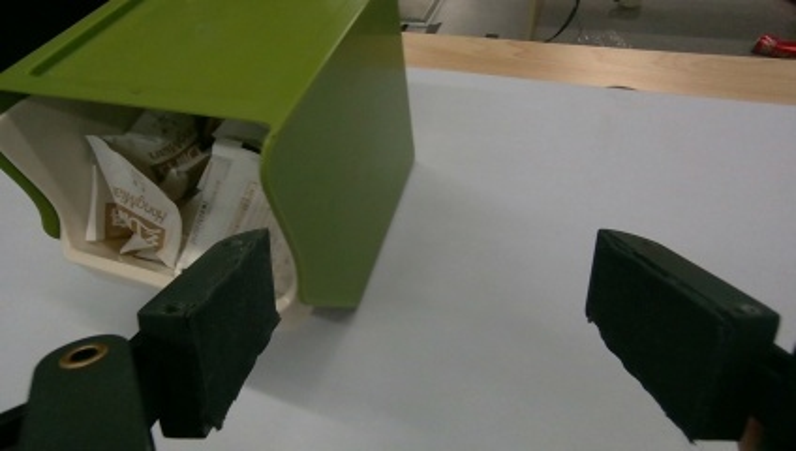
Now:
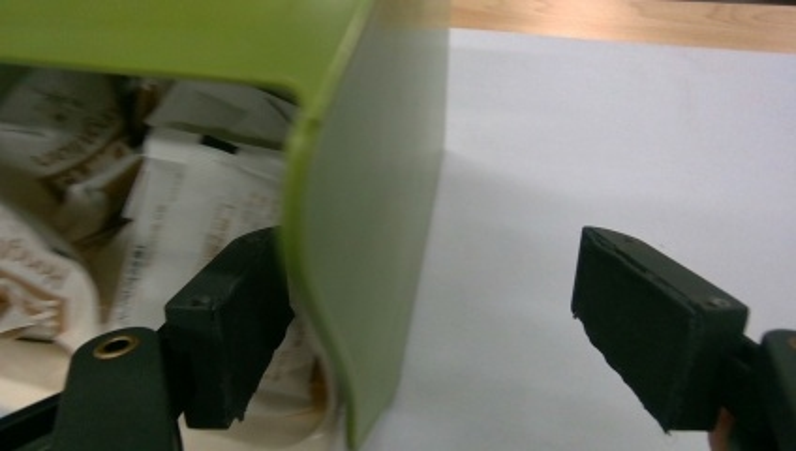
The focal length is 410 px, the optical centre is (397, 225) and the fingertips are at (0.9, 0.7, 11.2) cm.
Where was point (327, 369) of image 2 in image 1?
[291, 262]
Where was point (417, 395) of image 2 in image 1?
[376, 321]
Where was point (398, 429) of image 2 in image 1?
[355, 339]
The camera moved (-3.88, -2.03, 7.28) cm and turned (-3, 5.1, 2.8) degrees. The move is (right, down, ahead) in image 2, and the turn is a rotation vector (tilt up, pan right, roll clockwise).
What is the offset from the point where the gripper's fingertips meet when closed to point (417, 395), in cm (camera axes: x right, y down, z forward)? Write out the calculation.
In image 1: (376, 321)
Lens distortion: small
Corrected for the turn = (376, 321) rotated by (3, -5.1, -2.8) degrees = (344, 301)
Parallax in y = 301 - 395 = -94 px
Pixels from centre = 301 - 225 = 76 px
Depth = (focal length * move down - pixels from centre * move ahead) / parallax = (410 * (-2.03) - 76 * 7.28) / (-94) = (-832.3 - 553.28) / (-94) = -1385.58 / (-94) = 14.7 cm
Right of the camera = (x - centre x) * depth / focal length = (417 - 397) * 14.7 / 410 = 0.7 cm
Down from the camera = (y - centre y) * depth / focal length = (395 - 225) * 14.7 / 410 = 6.1 cm
Offset = (right, down, depth) - fingertips = (0.7, 6.1, 14.7) - (0.9, 0.7, 11.2) = (-0.2, 5.4, 3.5) cm
Would closing now pinch that exact spot? no
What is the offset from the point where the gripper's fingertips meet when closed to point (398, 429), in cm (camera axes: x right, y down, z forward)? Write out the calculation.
In image 1: (355, 339)
Lens distortion: small
Corrected for the turn = (355, 339) rotated by (3, -5.1, -2.8) degrees = (324, 320)
Parallax in y = 320 - 429 = -109 px
Pixels from centre = 320 - 225 = 95 px
Depth = (focal length * move down - pixels from centre * move ahead) / parallax = (410 * (-2.03) - 95 * 7.28) / (-109) = (-832.3 - 691.6) / (-109) = -1523.9 / (-109) = 14.0 cm
Right of the camera = (x - centre x) * depth / focal length = (398 - 397) * 14.0 / 410 = 0.0 cm
Down from the camera = (y - centre y) * depth / focal length = (429 - 225) * 14.0 / 410 = 7.0 cm
Offset = (right, down, depth) - fingertips = (0.0, 7.0, 14.0) - (0.9, 0.7, 11.2) = (-0.9, 6.3, 2.8) cm
Would closing now pinch that exact spot? no
